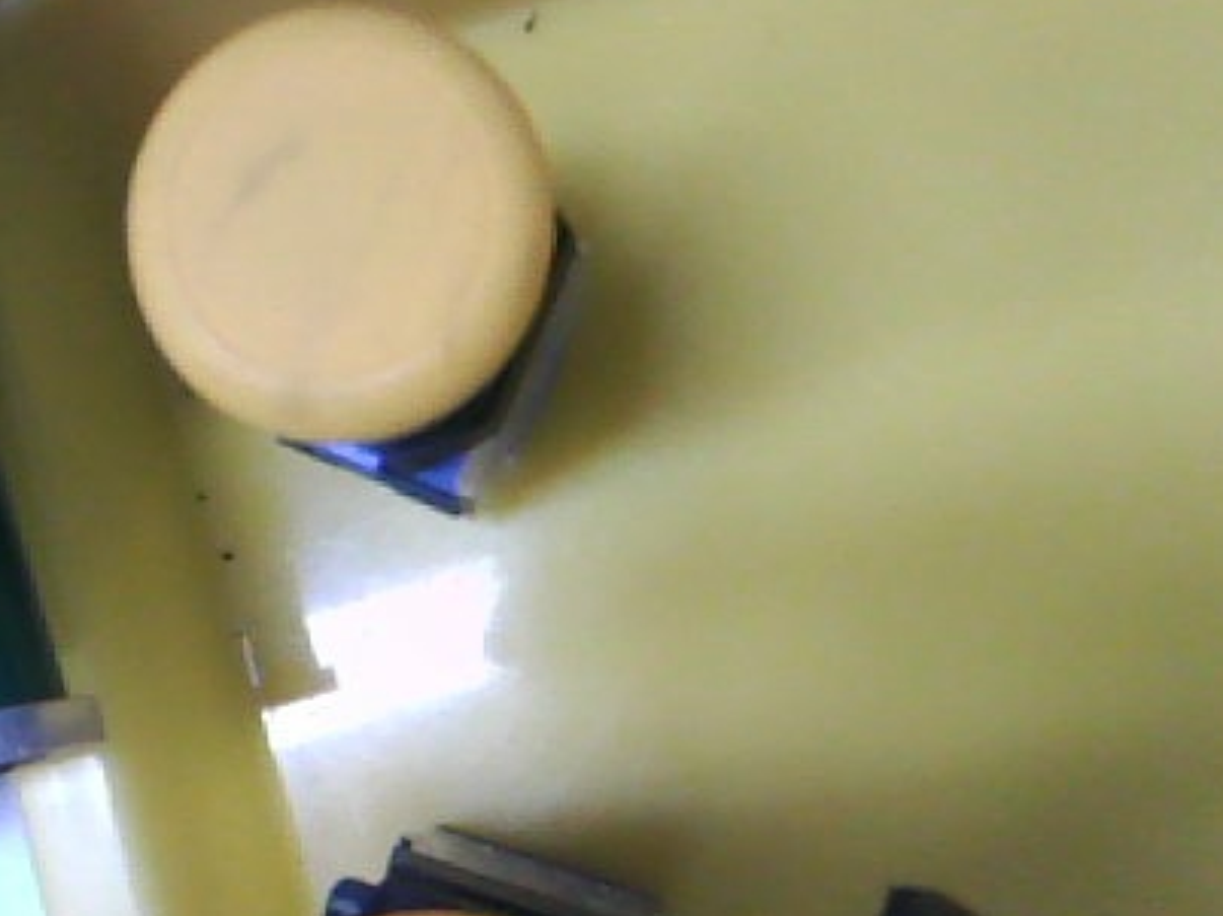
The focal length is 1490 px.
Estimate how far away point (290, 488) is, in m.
0.213
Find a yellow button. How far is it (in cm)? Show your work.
Pixel: (345, 223)
Endpoints: (340, 7), (340, 439)
Apparent size = 439 - 7 = 432 px
Real size ≈ 3.9 cm
Distance = focal length × real size / apparent size = 1490 × 3.9 / 432 = 13.5 cm
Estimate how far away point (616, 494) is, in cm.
20.7
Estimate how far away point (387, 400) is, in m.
0.138
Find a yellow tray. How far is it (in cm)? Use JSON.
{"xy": [944, 537], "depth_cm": 20.1}
